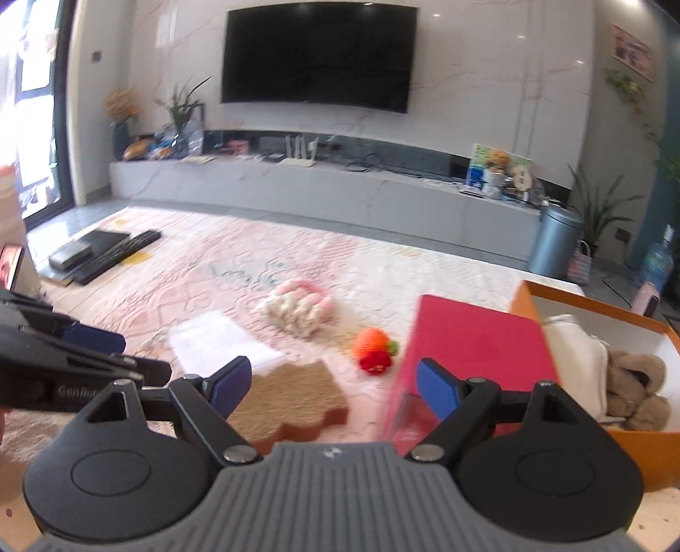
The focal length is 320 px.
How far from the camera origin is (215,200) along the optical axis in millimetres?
1899

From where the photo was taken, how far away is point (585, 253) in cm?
147.1

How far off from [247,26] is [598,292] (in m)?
2.698

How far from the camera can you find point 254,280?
473mm

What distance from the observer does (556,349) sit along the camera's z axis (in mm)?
252

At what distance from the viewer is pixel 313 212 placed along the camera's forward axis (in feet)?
5.956

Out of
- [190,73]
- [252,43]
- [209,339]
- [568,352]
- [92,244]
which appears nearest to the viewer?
[568,352]

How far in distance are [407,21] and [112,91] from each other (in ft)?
7.410

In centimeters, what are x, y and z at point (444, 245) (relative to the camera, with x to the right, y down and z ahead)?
(60.2, -23.0, 171.0)

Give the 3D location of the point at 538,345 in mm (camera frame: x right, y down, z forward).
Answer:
(160, 47, 214)

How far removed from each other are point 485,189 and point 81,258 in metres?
1.872

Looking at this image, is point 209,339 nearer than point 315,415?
No

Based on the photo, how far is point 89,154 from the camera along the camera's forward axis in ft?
5.889

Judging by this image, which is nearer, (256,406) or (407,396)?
(407,396)

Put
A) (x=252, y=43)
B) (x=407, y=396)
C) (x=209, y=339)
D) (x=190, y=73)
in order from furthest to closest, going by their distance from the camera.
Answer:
(x=190, y=73) → (x=252, y=43) → (x=209, y=339) → (x=407, y=396)

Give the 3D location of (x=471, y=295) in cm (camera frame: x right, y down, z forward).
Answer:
(22.2, 1.4, 49.4)

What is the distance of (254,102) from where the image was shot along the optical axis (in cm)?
169.0

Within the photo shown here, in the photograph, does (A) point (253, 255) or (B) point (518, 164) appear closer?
(A) point (253, 255)

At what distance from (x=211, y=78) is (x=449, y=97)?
1.555 m

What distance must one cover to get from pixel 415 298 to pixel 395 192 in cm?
131.7

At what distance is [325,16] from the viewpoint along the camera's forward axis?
1.326 m

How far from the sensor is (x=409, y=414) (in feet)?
0.629

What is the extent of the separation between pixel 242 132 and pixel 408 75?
1143 mm
